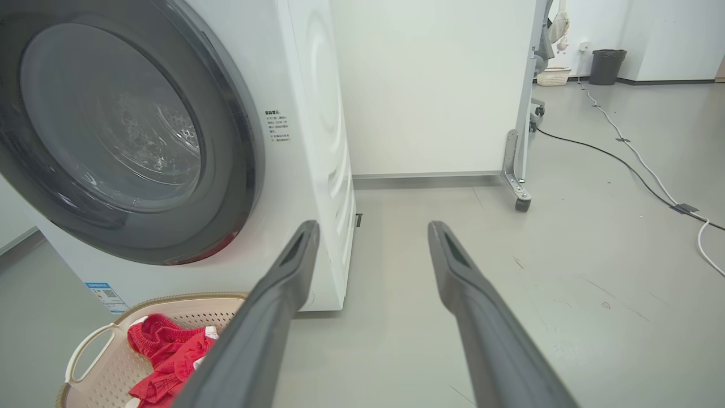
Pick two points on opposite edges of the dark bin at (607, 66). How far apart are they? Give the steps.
Actual size ≈ 21.3 cm
Endpoints: (592, 64), (619, 68)
Apparent size = √((619 − 592)² + (68 − 64)²) = 27 px
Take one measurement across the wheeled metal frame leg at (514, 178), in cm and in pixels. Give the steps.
Actual size ≈ 24.9 cm
Endpoints: (507, 139), (520, 210)
Apparent size = √((520 − 507)² + (210 − 139)²) = 72 px
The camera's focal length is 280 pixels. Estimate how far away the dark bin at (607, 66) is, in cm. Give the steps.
Depth = focal length × actual size ÷ apparent size = 280 × 21.3 ÷ 27 = 220.9 cm
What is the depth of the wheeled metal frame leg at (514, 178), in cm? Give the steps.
Depth = focal length × actual size ÷ apparent size = 280 × 24.9 ÷ 72 = 96.8 cm
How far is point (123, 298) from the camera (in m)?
0.61
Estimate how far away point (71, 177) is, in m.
0.46
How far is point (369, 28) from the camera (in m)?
0.81
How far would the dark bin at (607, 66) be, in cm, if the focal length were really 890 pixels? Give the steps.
Depth = focal length × actual size ÷ apparent size = 890 × 21.3 ÷ 27 = 702.1 cm
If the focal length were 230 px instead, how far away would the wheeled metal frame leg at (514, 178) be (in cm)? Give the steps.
Depth = focal length × actual size ÷ apparent size = 230 × 24.9 ÷ 72 = 79.5 cm
